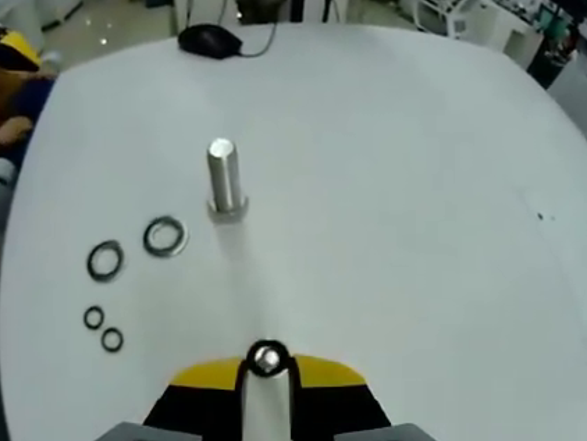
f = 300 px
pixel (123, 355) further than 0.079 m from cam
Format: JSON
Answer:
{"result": true}
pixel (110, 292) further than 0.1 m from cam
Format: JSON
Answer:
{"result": true}
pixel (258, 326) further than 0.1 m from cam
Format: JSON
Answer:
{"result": true}
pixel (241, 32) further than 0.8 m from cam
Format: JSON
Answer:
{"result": false}
